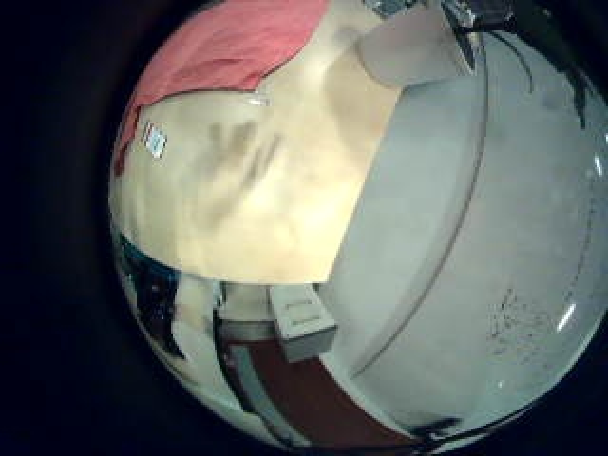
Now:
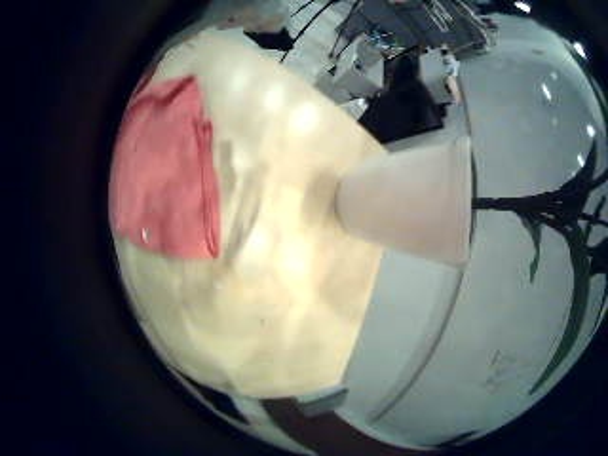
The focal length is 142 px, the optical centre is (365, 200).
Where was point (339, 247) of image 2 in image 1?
[354, 74]
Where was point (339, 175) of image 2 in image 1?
[360, 32]
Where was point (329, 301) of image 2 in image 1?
[337, 118]
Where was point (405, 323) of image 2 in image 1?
[409, 242]
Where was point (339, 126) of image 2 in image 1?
[363, 12]
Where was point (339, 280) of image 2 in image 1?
[350, 102]
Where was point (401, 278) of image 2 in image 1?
[409, 192]
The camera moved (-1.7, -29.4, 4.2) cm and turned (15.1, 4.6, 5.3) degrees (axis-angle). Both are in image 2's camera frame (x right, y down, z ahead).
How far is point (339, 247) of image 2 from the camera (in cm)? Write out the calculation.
Match in image 1: (354, 74)
Lens distortion: too large to triangulate
Estimated depth ≈ 26.8 cm
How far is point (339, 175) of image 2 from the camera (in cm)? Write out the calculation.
Match in image 1: (360, 32)
Lens distortion: too large to triangulate
Estimated depth ≈ 26.5 cm
